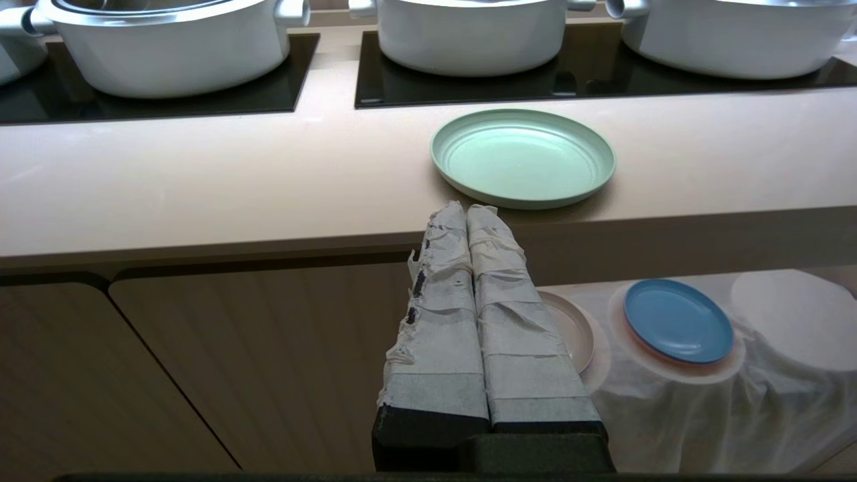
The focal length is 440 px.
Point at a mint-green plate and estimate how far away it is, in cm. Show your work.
Location: (523, 157)
Opposite edges: (429, 151), (615, 167)
Span in pixels = sqrt((615 - 429)^2 + (167 - 151)^2) = 187 px
Physical span ≈ 19.8 cm
Depth = focal length * physical span / span in pixels = 440 * 19.8 / 187 = 46.6 cm
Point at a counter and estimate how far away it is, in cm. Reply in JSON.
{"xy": [200, 193], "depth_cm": 47.3}
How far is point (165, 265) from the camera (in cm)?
42.9
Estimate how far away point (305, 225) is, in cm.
42.5
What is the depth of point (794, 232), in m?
0.463
